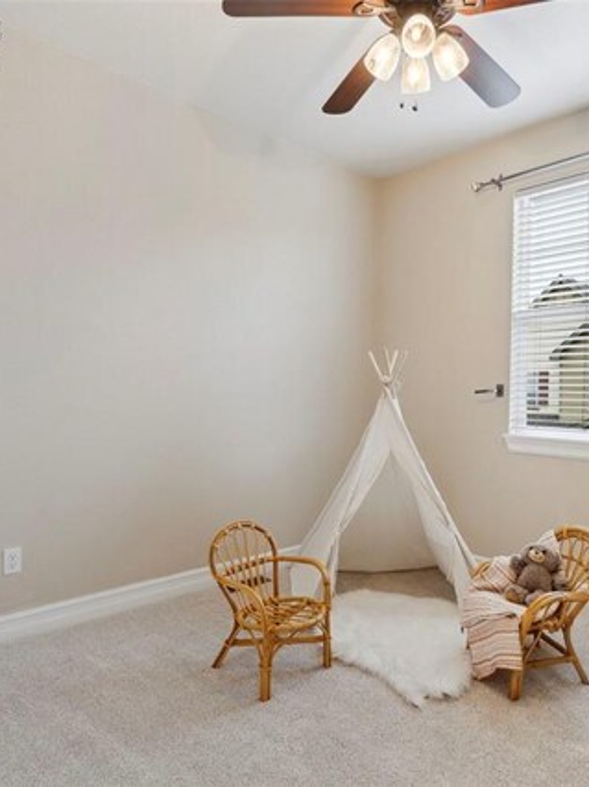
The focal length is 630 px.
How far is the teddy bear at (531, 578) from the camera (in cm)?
266.0
